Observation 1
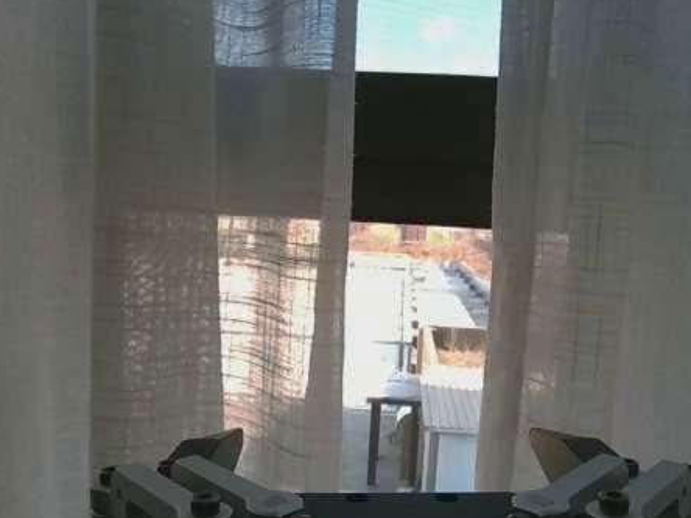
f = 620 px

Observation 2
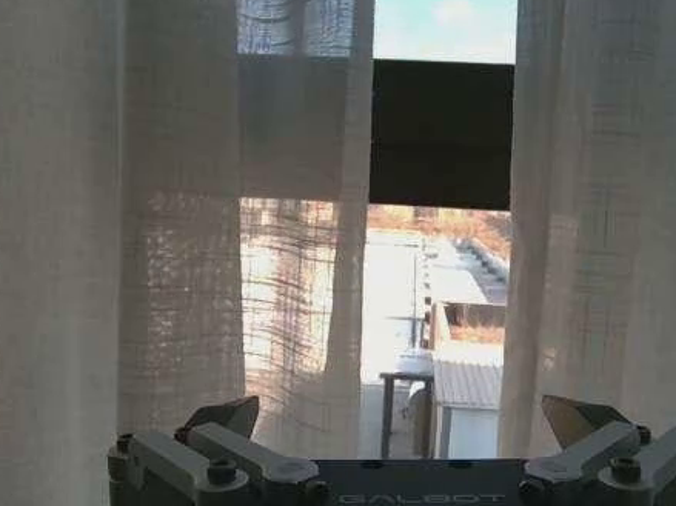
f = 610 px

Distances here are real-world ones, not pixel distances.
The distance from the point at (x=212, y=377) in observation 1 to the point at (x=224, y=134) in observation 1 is 168 mm.
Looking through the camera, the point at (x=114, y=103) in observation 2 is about 440 mm away.
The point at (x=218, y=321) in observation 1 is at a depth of 426 mm.
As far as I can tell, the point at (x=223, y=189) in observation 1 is 424 mm from the camera.
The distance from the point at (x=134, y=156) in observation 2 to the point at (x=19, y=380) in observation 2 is 177 mm.
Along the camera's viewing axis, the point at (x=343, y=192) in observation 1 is 413 mm out.
